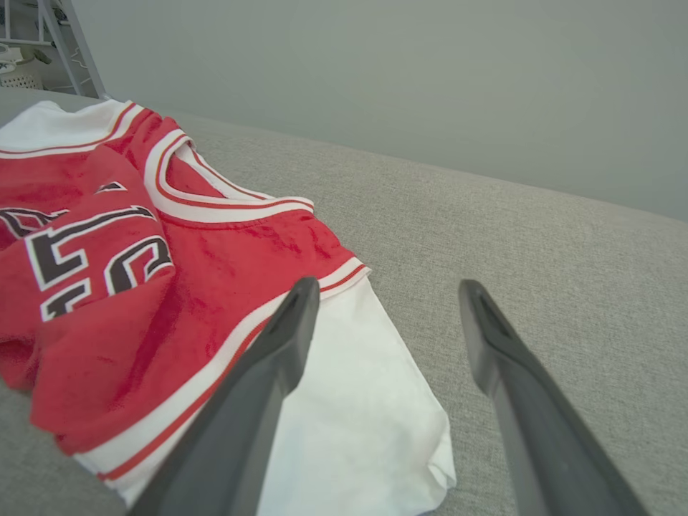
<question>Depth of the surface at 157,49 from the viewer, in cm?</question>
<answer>~63.9 cm</answer>
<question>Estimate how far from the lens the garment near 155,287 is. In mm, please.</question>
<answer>~171 mm</answer>
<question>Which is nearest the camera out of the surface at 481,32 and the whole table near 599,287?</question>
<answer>the whole table near 599,287</answer>
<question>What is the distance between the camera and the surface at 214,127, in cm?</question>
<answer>~39.8 cm</answer>
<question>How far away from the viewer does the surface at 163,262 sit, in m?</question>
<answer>~0.184 m</answer>
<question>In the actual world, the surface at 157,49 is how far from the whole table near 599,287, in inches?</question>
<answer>~30.0 in</answer>
